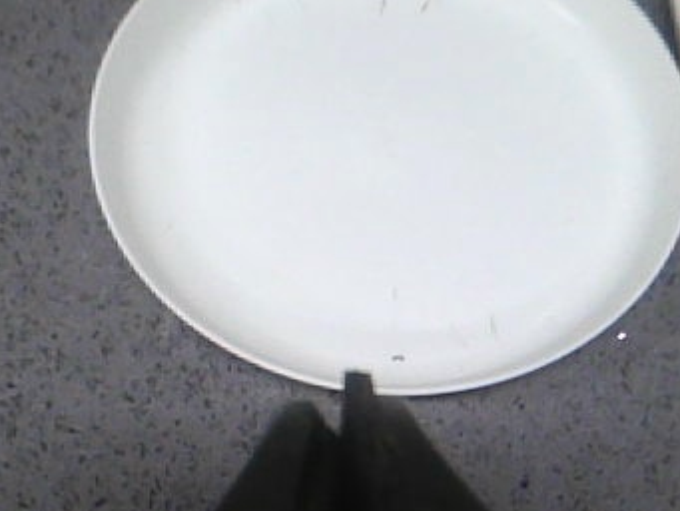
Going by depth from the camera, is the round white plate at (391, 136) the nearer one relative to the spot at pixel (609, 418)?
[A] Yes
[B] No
B
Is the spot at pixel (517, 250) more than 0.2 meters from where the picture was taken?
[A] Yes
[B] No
A
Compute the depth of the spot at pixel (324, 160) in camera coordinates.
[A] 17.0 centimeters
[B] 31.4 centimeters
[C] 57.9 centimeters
B
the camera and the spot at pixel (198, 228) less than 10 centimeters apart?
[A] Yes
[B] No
B
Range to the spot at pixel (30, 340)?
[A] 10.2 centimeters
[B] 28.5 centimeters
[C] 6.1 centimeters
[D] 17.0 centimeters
B
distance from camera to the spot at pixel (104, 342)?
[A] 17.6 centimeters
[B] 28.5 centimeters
B
